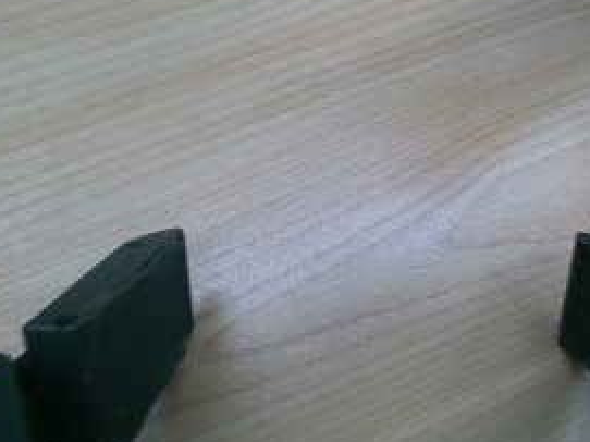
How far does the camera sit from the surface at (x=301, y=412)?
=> Approximately 9.2 centimeters.
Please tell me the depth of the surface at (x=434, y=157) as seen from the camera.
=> Approximately 12.0 centimeters.
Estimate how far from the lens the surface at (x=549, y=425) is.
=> Approximately 8.8 centimeters.
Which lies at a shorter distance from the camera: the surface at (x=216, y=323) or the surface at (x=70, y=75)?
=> The surface at (x=216, y=323).
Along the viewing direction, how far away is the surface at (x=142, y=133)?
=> Approximately 12.9 centimeters.
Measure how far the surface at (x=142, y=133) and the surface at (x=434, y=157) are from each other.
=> Approximately 7.7 centimeters.
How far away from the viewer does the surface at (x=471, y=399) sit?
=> Approximately 9.1 centimeters.
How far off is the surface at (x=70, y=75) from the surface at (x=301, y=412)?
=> Approximately 11.4 centimeters.
